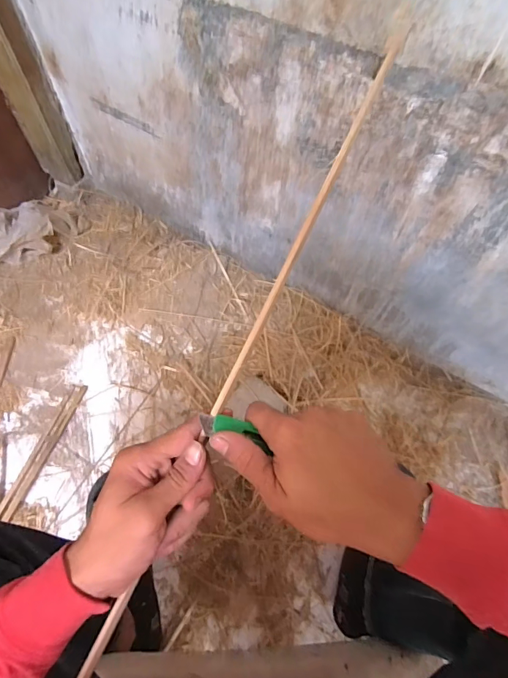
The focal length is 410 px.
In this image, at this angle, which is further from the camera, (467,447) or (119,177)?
(119,177)

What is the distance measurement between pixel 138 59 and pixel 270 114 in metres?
0.27

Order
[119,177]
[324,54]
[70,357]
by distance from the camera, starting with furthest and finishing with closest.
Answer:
[119,177] > [70,357] > [324,54]

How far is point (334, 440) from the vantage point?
0.29 m

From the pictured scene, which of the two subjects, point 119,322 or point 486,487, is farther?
point 119,322

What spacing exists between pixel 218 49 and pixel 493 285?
1.916ft

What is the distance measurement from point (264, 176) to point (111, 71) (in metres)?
0.35

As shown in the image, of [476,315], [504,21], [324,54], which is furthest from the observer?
[476,315]

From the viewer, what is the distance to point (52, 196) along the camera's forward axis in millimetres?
1150

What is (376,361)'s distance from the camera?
0.95 meters

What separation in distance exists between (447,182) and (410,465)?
56.7cm

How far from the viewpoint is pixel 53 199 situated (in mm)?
1138

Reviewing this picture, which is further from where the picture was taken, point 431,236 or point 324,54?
point 431,236

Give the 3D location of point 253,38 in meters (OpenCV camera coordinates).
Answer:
(-0.001, -0.432, 0.584)

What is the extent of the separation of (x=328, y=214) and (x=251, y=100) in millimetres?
237

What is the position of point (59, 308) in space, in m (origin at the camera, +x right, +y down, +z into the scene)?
(-0.481, -0.076, 0.993)

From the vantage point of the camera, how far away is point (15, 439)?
0.86m

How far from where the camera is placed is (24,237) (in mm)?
989

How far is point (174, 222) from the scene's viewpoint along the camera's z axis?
1074mm

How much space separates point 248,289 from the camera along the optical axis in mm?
1019

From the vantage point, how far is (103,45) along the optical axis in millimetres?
732

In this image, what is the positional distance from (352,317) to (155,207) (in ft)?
1.93

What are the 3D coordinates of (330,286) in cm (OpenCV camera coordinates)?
(17.5, -12.2, 94.0)
